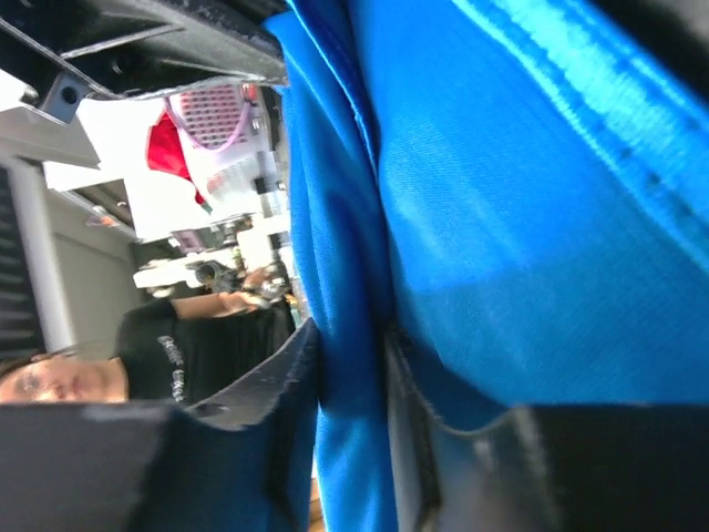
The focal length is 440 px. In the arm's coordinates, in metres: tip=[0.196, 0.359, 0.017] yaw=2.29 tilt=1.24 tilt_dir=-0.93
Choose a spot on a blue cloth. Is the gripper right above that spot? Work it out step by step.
Blue cloth: at (501, 163)
Going straight down, the gripper lands at: (377, 320)
Gap right in the image ≈ 0.032 m
Gap up in the image ≈ 0.079 m
Image right, in the arm's axes = (cos(yaw), sin(yaw)) = (cos(2.29), sin(2.29)) = (-0.659, 0.752)
Image up, in the arm's axes = (-sin(yaw), cos(yaw)) = (-0.752, -0.659)
Move = gap right * image right + gap up * image up = 0.032 * (-0.659, 0.752) + 0.079 * (-0.752, -0.659) = (-0.080, -0.028) m
Target = tip + move = (0.196, 0.359) + (-0.080, -0.028) = (0.116, 0.331) m
Distance to move = sqrt((-0.080)^2 + (-0.028)^2) = 0.085 m
Lined up (within 0.02 m)? 0.085 >= 0.02, so no
